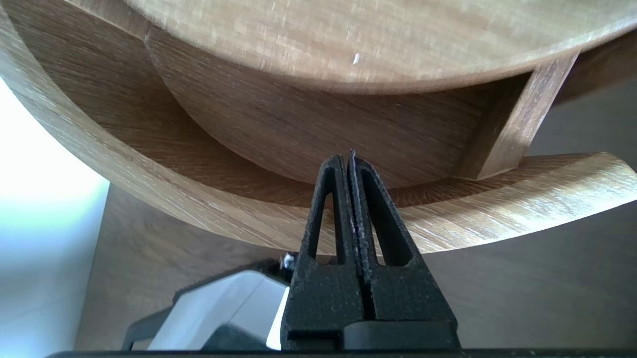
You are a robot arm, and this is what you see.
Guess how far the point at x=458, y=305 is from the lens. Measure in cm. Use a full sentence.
The depth of the point at x=458, y=305 is 61.8 centimeters.

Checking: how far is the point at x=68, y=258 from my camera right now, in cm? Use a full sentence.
From the viewpoint of this photo, the point at x=68, y=258 is 74.1 centimeters away.

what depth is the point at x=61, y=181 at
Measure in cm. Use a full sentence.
From the look of it, the point at x=61, y=181 is 67.5 centimeters from the camera.

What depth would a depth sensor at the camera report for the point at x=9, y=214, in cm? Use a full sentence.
The camera sees the point at x=9, y=214 at a depth of 60.0 centimeters.

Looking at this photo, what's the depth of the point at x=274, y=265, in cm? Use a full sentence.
The point at x=274, y=265 is at a depth of 48.8 centimeters.

